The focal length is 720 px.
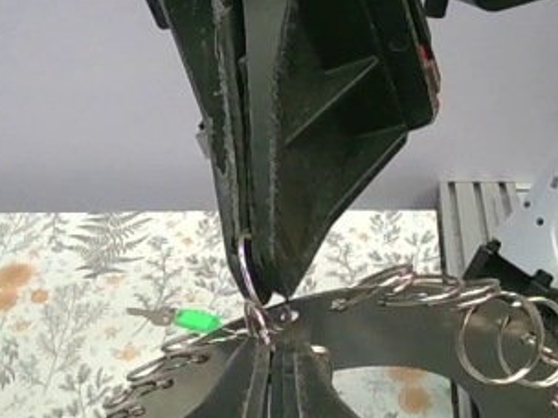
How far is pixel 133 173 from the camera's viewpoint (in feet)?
2.995

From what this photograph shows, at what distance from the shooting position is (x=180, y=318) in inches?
28.64

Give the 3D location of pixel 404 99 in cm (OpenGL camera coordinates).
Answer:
(3.6, 3.1, -20.7)

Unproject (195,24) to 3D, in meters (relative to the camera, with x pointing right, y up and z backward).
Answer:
(-0.020, 0.045, -0.178)

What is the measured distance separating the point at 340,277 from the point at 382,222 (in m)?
0.105

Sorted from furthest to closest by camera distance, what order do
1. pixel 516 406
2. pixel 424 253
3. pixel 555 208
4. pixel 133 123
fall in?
pixel 133 123, pixel 424 253, pixel 555 208, pixel 516 406

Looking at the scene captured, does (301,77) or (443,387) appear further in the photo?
(443,387)

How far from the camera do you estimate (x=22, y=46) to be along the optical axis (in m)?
0.825

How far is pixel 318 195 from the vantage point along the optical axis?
0.181m

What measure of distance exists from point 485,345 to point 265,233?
0.177ft

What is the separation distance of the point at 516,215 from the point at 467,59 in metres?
0.302

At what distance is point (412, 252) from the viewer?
0.781 meters

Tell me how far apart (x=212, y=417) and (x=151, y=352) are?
619 mm

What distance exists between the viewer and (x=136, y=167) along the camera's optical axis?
90.9 centimetres

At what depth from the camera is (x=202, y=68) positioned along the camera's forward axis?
174 millimetres

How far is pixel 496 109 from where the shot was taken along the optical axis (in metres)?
0.817

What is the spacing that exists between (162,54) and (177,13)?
2.139 ft

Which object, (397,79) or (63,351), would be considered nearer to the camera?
(397,79)

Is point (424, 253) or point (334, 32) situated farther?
point (424, 253)

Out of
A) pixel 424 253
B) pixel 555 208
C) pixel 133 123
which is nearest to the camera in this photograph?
pixel 555 208

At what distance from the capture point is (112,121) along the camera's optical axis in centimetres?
87.1

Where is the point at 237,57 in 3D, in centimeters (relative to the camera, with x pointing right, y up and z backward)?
(-1.0, 3.5, -17.1)

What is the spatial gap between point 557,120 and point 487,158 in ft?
0.290
